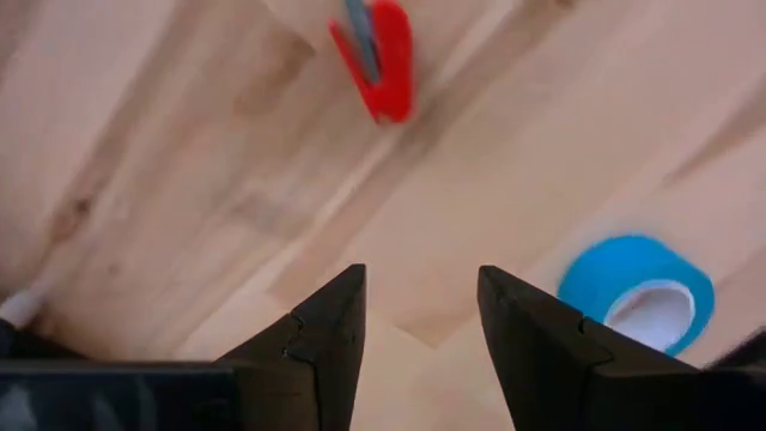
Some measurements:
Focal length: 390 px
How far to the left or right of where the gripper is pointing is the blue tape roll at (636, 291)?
right: 0.097 m
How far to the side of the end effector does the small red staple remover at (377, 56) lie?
left: 0.013 m
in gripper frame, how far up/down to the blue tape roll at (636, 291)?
down: 0.030 m
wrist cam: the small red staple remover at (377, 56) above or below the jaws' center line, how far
up: 0.062 m
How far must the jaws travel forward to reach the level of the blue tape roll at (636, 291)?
0.048 m
